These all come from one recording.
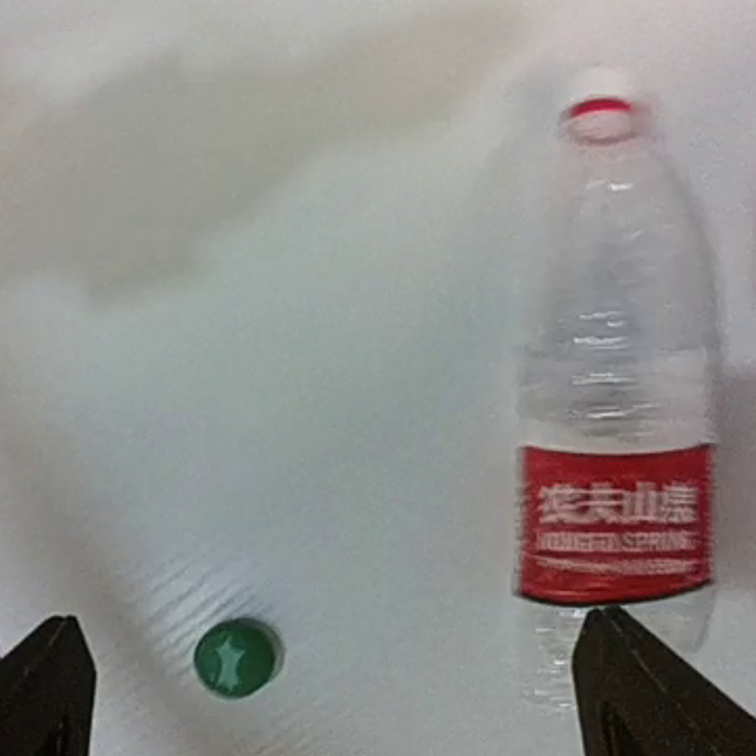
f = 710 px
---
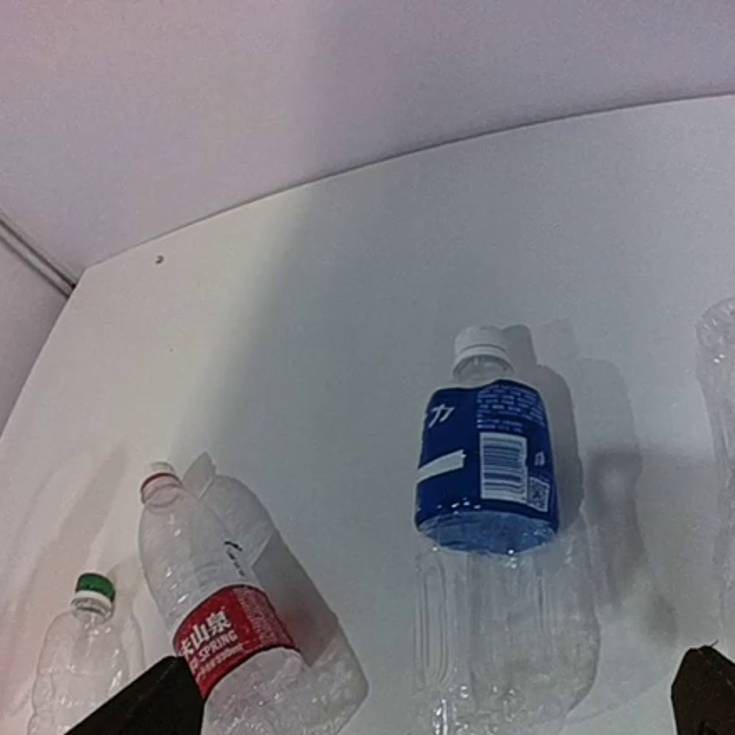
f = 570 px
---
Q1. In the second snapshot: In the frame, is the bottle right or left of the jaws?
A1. left

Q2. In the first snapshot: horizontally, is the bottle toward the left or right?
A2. right

